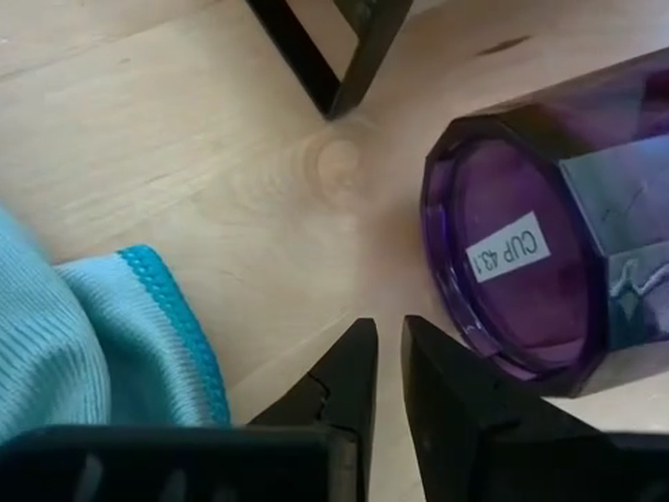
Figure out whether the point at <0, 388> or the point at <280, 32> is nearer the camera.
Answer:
the point at <0, 388>
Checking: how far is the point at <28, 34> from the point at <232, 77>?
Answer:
about 5.2 centimeters
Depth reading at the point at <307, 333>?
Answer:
about 11.7 centimeters
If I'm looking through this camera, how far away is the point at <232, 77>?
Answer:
about 12.9 centimeters
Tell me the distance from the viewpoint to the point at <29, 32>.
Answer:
about 11.7 centimeters
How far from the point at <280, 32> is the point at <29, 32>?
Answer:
about 6.6 centimeters
